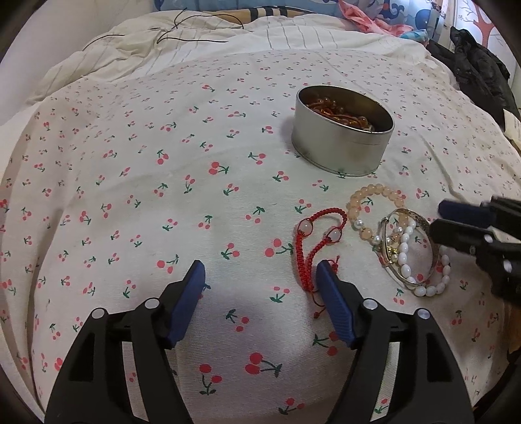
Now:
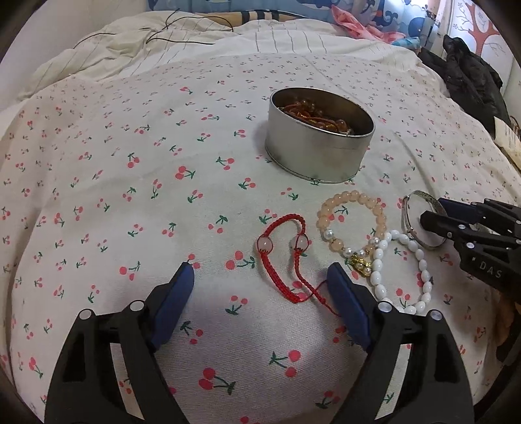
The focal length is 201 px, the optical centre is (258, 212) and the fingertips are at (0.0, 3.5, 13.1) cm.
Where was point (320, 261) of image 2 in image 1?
[353, 247]
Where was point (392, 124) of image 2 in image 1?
[407, 119]
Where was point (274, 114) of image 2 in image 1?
[301, 111]
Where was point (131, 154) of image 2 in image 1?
[160, 151]
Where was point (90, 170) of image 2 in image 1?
[116, 168]
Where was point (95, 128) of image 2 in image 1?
[116, 127]
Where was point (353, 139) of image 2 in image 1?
[375, 135]
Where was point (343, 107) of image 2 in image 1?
[363, 104]
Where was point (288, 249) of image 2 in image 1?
[322, 236]
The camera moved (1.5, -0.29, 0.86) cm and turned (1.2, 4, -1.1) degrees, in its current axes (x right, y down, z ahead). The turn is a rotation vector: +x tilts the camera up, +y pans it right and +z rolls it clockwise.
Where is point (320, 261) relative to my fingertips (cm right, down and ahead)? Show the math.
Match in image 1: (353, 247)
Lens distortion: too large to triangulate
Estimated depth ≈ 12.1 cm
Right of the camera ≈ 3.9 cm
Down from the camera ≈ 3.1 cm
From the fingertips = (right, down, depth) - fingertips = (3.9, 3.1, 12.1) - (0.0, 3.5, 13.1) = (3.9, -0.4, -1.0) cm
If I closed now, would that point be between the fingertips? maybe
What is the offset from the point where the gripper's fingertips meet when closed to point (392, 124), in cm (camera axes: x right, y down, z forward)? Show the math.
Match in image 1: (407, 119)
Lens distortion: too large to triangulate
Estimated depth ≈ 21.3 cm
Right of the camera ≈ 18.4 cm
Down from the camera ≈ -12.2 cm
From the fingertips = (right, down, depth) - fingertips = (18.4, -12.2, 21.3) - (0.0, 3.5, 13.1) = (18.4, -15.7, 8.2) cm
If I closed now, would that point be between the fingertips? no
